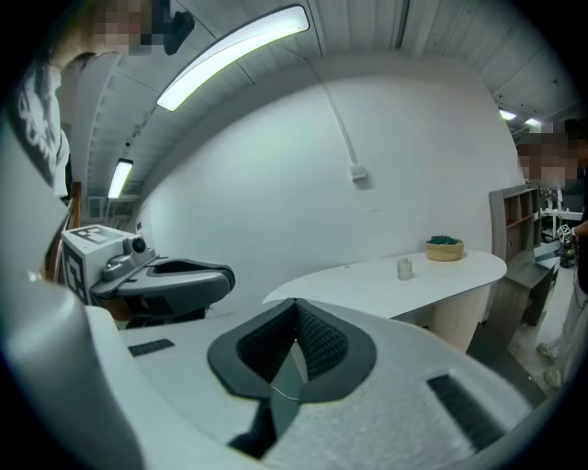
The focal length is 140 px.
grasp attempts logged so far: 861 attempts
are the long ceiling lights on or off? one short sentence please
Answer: the ceiling lights are on.
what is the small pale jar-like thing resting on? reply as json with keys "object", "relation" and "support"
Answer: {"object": "small pale jar-like thing", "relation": "on", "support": "white table"}
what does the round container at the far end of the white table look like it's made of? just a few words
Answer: woven, basket-like material
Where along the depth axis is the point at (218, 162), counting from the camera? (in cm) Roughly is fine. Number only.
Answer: 117
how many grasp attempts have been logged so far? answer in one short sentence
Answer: 861 grasp attempts have been logged so far.
